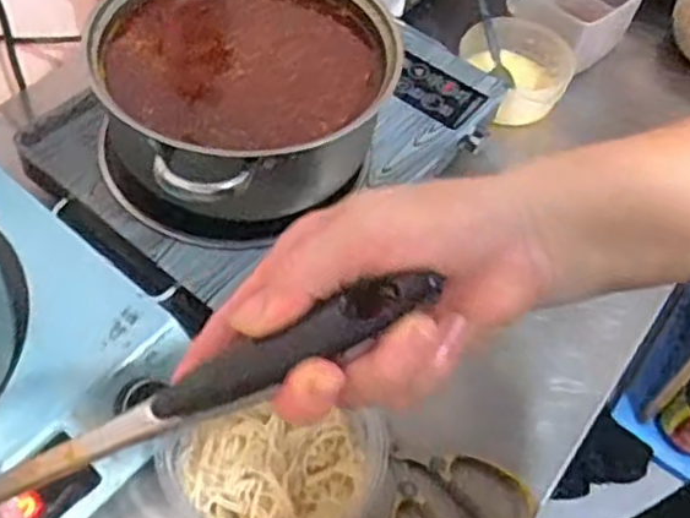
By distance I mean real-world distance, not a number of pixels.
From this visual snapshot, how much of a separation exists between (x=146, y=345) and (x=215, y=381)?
0.842 ft

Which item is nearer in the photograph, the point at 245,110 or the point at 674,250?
the point at 674,250

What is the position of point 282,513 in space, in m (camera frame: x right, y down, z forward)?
(-0.039, 0.154, 0.498)

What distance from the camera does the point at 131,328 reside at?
54.9 cm

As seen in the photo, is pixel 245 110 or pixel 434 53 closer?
pixel 245 110

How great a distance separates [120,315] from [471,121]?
1.177 feet

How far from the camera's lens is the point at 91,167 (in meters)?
0.617

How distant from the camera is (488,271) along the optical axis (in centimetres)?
29.1

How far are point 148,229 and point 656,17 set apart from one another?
1.886ft

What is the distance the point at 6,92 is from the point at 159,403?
2.051 ft

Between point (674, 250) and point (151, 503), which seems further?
point (151, 503)

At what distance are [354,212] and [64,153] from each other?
420mm

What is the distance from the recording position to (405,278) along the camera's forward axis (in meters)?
0.282

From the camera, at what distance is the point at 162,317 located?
55.4 centimetres

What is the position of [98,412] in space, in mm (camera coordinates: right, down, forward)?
(-163, 100, 523)

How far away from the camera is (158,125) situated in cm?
54.6

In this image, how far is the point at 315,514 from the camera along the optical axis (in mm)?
507

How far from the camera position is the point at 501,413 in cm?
60.6

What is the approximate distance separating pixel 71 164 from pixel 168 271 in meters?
0.126

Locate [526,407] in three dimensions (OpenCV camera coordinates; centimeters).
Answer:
(13.4, 10.9, 61.6)

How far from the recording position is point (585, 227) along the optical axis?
12.01 inches

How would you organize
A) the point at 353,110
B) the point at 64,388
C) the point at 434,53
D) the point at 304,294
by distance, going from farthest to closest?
the point at 434,53 > the point at 353,110 > the point at 64,388 > the point at 304,294

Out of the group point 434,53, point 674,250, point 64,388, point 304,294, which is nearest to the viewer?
point 304,294
